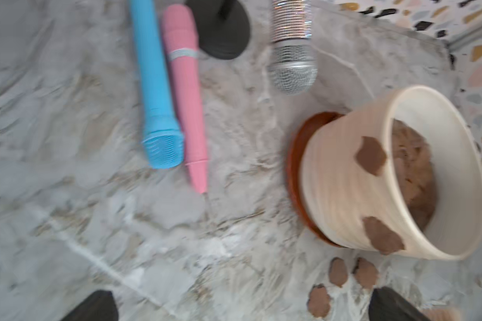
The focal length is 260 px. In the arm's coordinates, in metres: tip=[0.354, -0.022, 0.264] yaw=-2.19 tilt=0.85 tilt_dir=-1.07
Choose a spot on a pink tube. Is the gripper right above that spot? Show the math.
Pink tube: at (177, 21)
Where the gripper would land: (152, 254)
Error right in the picture ≈ 0.000 m
Error up in the picture ≈ 0.272 m
Picture right, in the arm's axes = (cos(yaw), sin(yaw)) = (cos(-2.19), sin(-2.19)) = (-0.580, -0.814)
Picture up, in the arm's axes = (-sin(yaw), cos(yaw)) = (0.814, -0.580)
Move = error right · picture right + error up · picture up = 0.000 · (-0.580, -0.814) + 0.272 · (0.814, -0.580) = (0.221, -0.158) m
Target = tip + move = (0.354, -0.022) + (0.221, -0.158) = (0.575, -0.180) m
Distance to move = √(0.221² + (-0.158)²) = 0.272 m
Lined up (within 0.02 m)? 0.272 ≥ 0.02, so no
